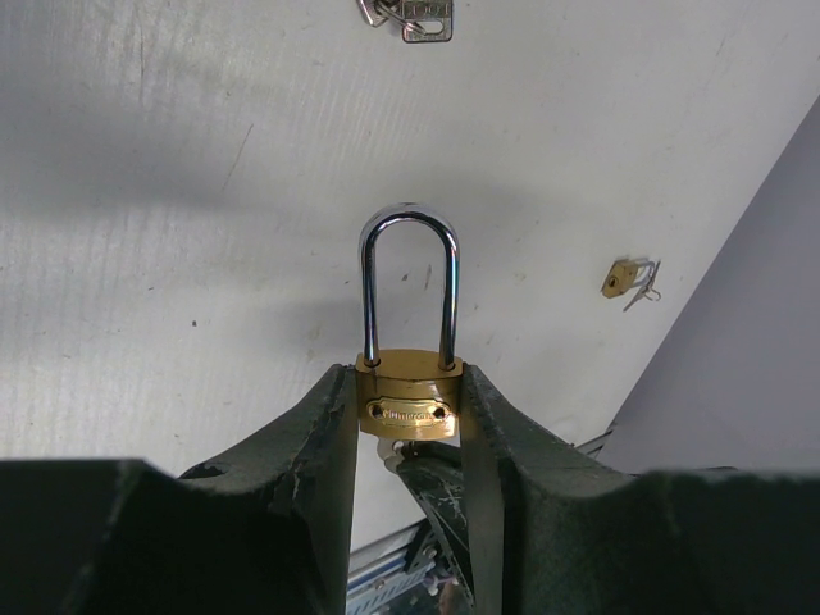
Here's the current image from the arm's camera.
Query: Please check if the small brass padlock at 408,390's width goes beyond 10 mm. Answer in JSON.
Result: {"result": true}
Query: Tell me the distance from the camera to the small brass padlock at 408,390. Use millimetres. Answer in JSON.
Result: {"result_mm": 135}
